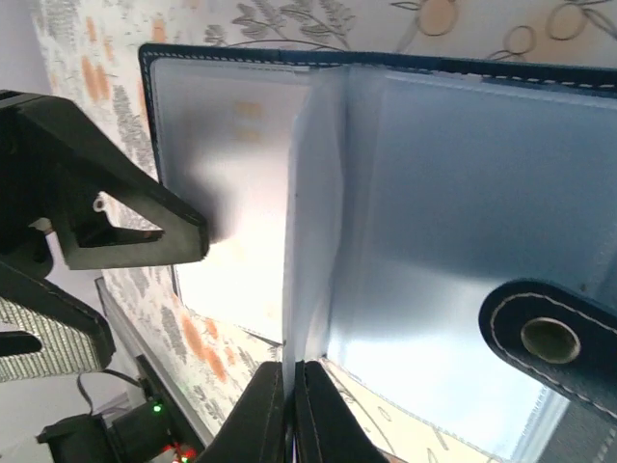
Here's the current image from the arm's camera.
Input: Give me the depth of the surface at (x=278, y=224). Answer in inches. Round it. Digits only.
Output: 5
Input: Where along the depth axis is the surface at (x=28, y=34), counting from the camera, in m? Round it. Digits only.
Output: 0.52
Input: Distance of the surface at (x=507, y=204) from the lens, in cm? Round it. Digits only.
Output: 10
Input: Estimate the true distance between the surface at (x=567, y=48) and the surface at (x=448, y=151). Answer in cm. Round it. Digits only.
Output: 3
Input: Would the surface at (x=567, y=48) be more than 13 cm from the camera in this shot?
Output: No.
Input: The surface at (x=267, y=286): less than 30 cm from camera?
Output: Yes.
